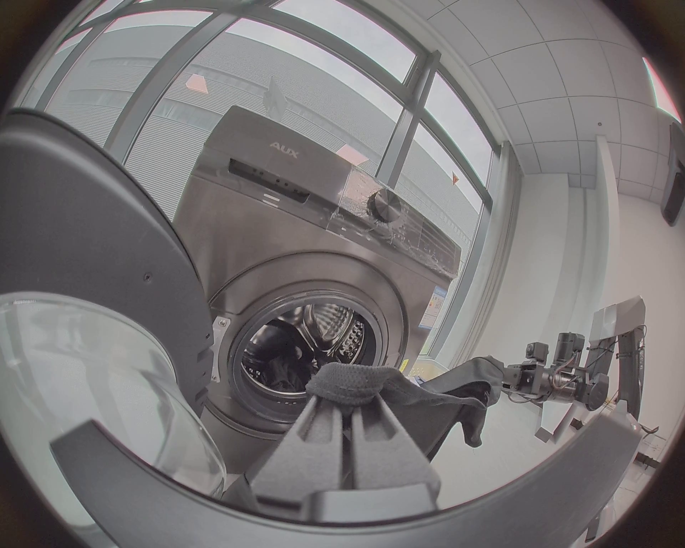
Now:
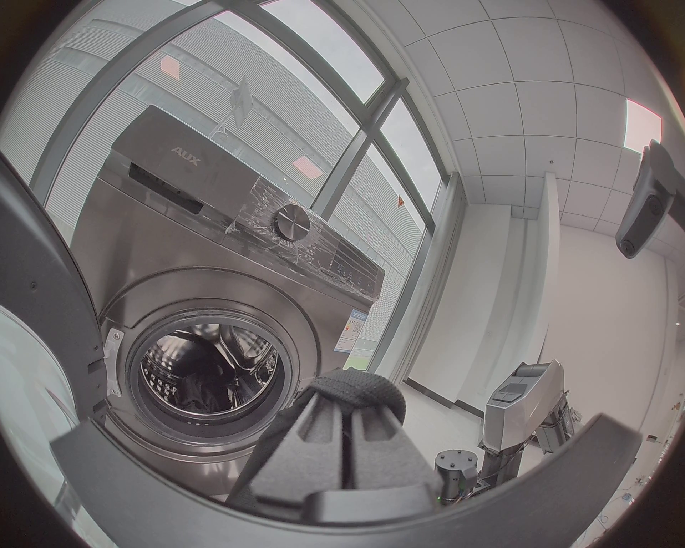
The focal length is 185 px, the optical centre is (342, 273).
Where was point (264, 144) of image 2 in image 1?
[315, 138]
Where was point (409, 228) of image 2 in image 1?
[463, 208]
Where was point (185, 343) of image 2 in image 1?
[268, 329]
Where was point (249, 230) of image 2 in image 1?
[351, 214]
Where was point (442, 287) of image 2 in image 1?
[504, 266]
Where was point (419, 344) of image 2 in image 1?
[481, 327]
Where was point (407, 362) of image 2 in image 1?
[471, 342]
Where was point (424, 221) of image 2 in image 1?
[481, 196]
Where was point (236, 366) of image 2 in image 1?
[315, 348]
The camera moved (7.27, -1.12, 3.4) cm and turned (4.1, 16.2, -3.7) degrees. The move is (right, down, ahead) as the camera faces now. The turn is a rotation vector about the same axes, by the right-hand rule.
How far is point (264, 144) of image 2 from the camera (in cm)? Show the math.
In image 1: (315, 138)
Lens distortion: too large to triangulate
Estimated depth ≈ 90.2 cm
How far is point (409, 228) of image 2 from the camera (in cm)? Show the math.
In image 1: (463, 208)
Lens distortion: too large to triangulate
Estimated depth ≈ 195.5 cm
